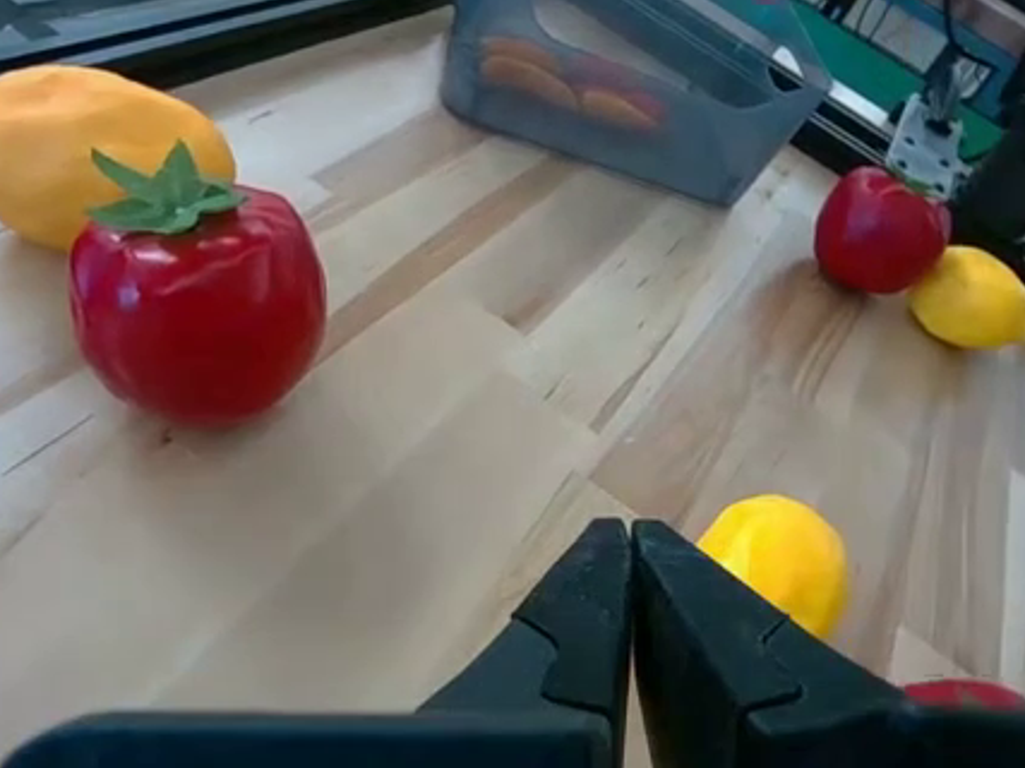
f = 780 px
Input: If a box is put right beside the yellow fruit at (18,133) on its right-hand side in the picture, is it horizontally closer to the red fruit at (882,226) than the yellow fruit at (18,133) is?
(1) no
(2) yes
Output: (2) yes
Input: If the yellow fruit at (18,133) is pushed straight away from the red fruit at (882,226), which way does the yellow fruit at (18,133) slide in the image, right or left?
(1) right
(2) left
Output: (2) left
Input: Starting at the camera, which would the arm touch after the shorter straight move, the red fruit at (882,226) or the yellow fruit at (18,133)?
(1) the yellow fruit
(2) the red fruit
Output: (1) the yellow fruit
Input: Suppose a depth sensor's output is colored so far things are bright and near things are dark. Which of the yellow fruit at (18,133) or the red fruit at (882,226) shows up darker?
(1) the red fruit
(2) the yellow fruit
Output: (2) the yellow fruit
